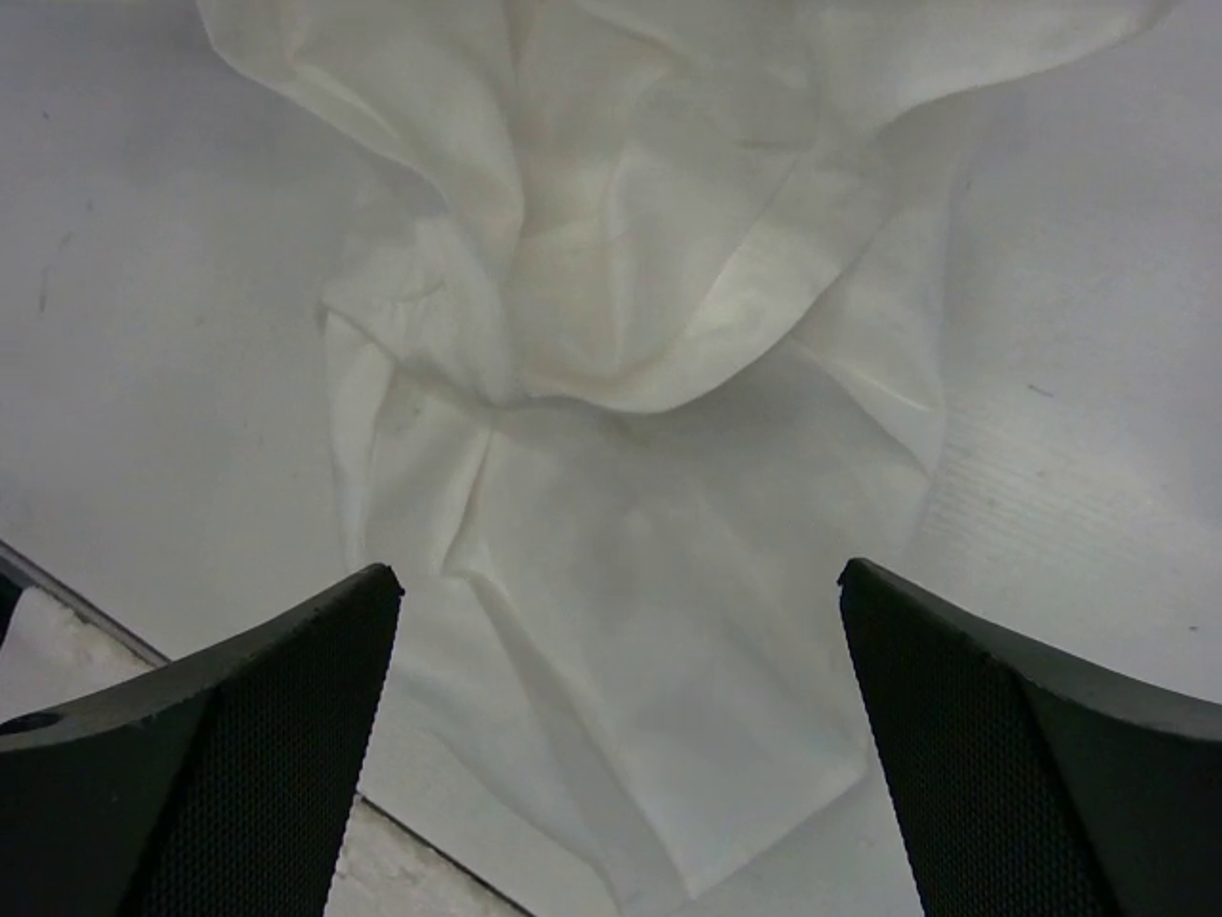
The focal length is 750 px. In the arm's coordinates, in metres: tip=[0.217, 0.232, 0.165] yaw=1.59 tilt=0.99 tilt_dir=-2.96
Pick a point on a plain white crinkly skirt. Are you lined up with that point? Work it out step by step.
Plain white crinkly skirt: pixel (634, 295)
Where the gripper would land if it went straight down: (716, 552)
Gap right in the image ≈ -0.013 m
Gap up in the image ≈ 0.077 m
Image right, in the arm's axes = (cos(yaw), sin(yaw)) = (cos(1.59), sin(1.59)) = (-0.019, 1.000)
Image up, in the arm's axes = (-sin(yaw), cos(yaw)) = (-1.000, -0.019)
Move = gap right * image right + gap up * image up = -0.013 * (-0.019, 1.000) + 0.077 * (-1.000, -0.019) = (-0.077, -0.014) m
Target = tip + move = (0.217, 0.232) + (-0.077, -0.014) = (0.140, 0.218) m
Length of the move = sqrt((-0.077)^2 + (-0.014)^2) = 0.078 m
Lined up (within 0.02 m)? 0.078 >= 0.02, so no
